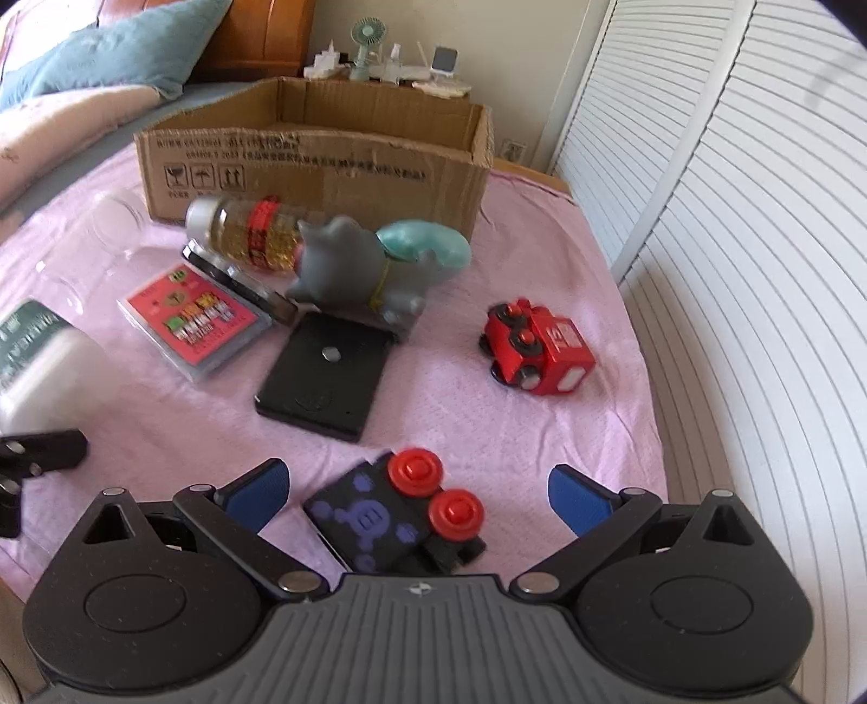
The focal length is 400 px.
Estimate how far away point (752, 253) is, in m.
0.314
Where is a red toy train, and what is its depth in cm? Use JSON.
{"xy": [540, 353], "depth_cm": 19.4}
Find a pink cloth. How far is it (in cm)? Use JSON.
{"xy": [173, 434], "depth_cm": 15.5}
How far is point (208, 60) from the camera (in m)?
0.806
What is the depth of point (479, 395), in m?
0.204
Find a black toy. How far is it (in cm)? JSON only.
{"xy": [386, 519], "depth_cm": 12.6}
